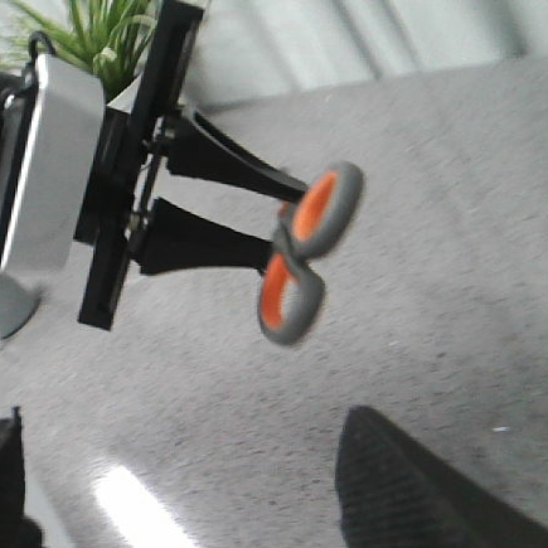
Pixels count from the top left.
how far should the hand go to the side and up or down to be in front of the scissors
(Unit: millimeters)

44 millimeters to the right / 17 millimeters up

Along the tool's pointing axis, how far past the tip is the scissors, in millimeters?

103 millimeters

